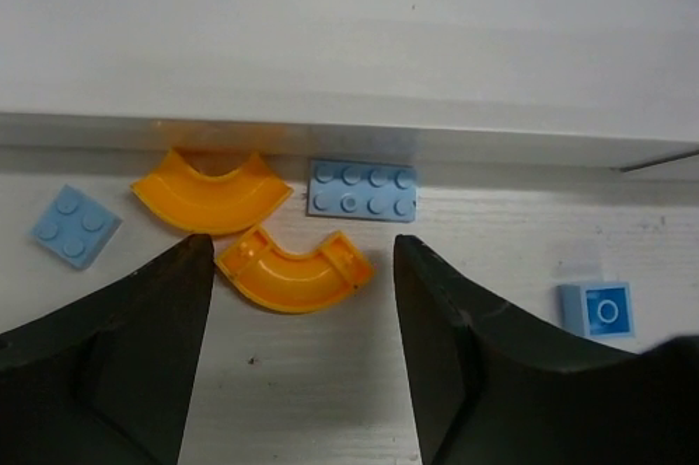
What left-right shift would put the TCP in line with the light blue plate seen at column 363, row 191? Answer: right 1.5 centimeters
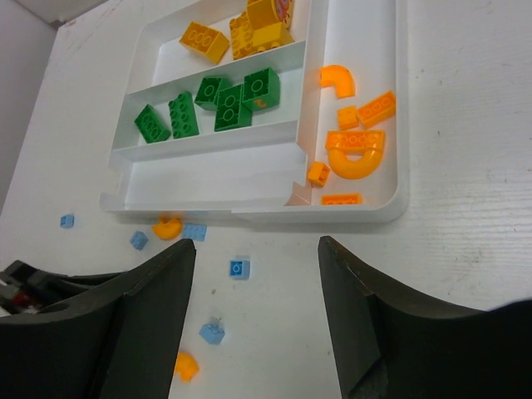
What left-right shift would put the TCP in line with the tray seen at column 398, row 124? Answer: right 10.0 centimeters
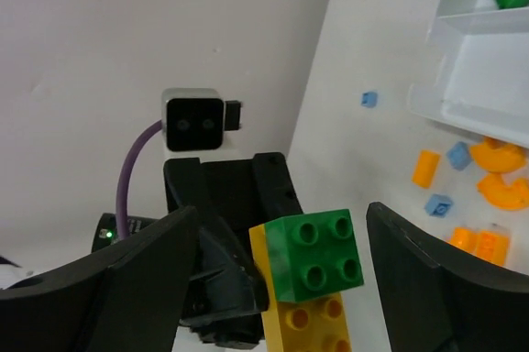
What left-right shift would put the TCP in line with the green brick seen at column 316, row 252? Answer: right 1.3 centimeters
